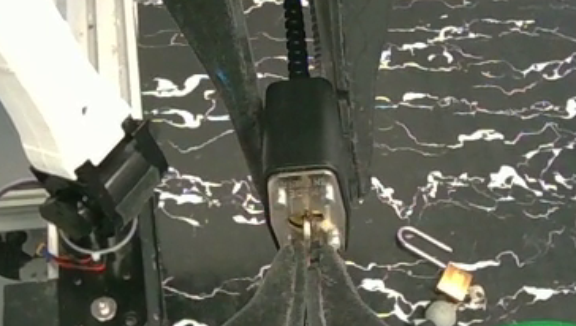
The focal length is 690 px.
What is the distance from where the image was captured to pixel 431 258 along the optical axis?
0.639 m

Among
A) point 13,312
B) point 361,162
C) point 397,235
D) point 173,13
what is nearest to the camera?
point 173,13

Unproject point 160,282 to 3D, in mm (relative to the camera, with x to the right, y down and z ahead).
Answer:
(-108, 103, 592)

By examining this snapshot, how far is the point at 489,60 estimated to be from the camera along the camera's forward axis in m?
0.784

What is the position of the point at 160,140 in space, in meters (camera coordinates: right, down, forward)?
(-0.122, -0.022, 0.667)

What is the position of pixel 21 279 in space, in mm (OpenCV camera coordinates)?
(-220, 97, 576)

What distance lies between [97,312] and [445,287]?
30.3 centimetres

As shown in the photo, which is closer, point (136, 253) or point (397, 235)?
point (136, 253)

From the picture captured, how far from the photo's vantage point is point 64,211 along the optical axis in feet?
1.652

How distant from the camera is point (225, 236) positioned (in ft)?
2.043

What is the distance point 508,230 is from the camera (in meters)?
0.668

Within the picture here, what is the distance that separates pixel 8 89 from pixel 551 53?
0.619m

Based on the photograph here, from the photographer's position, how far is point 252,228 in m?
0.630

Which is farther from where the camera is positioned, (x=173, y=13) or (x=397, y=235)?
(x=397, y=235)

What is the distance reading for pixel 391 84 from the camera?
74.4 centimetres

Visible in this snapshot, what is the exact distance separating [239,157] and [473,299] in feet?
0.847

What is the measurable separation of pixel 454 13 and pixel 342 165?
71.0 centimetres

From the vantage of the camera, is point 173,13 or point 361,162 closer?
point 173,13

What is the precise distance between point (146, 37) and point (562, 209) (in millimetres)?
467

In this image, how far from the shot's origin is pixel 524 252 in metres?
0.658

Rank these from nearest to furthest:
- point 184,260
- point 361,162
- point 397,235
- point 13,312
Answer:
point 361,162 → point 13,312 → point 184,260 → point 397,235

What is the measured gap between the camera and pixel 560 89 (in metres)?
0.776

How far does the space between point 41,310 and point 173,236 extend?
0.124 m
